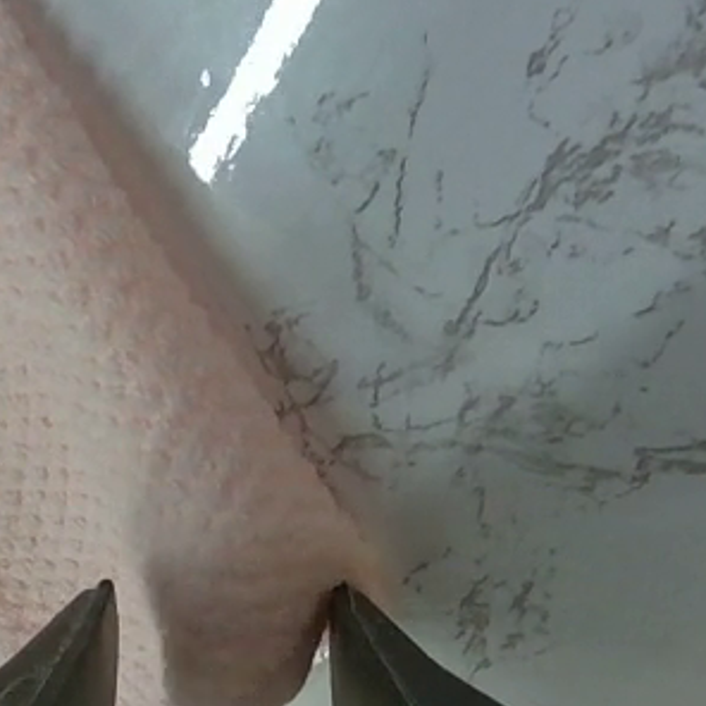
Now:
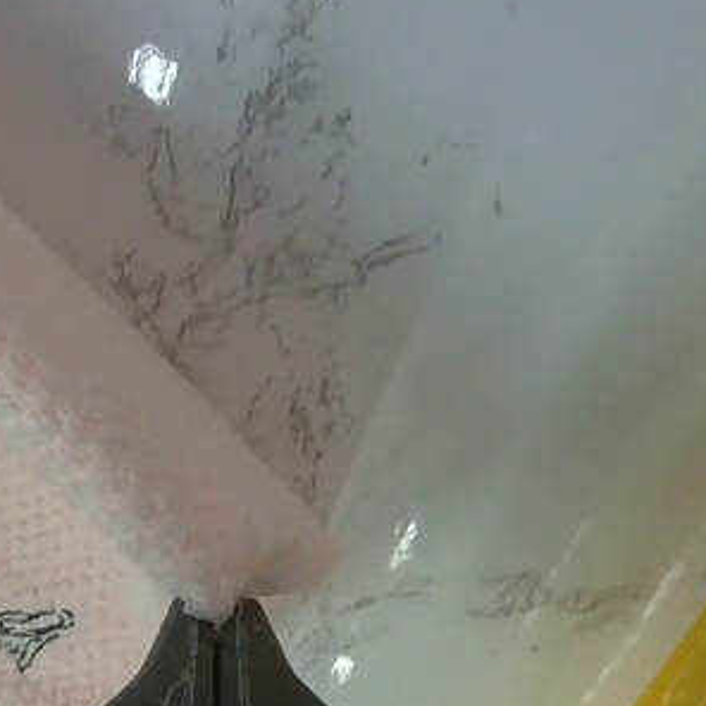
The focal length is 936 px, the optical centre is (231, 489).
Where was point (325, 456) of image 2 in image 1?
[494, 668]
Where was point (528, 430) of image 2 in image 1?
out of view
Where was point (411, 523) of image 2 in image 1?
out of view
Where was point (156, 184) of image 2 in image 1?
[362, 236]
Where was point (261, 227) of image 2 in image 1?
[508, 352]
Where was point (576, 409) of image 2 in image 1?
out of view
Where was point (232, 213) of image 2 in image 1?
[470, 317]
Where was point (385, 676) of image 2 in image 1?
out of view
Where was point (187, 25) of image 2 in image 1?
out of view
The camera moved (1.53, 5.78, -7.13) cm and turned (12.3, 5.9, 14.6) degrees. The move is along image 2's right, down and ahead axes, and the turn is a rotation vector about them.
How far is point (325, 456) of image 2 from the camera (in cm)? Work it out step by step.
In image 1: (494, 668)
Lens distortion: small
Corrected for the turn = (494, 668) rotated by (-12.3, -5.9, -14.6) degrees = (469, 814)
Shift in y = 814 - 456 = 358 px
Pixels from centre = 814 - 489 = 325 px
Depth = (focal length * move down - pixels from centre * move ahead) / shift = (936 * 5.78 - 325 * (-7.13)) / 358 = (5410.08 - (-2317.25)) / 358 = 7727.33 / 358 = 21.6 cm
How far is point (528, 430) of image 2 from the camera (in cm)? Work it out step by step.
In image 1: out of view, so can't triangulate
Depth ~ 20.1 cm
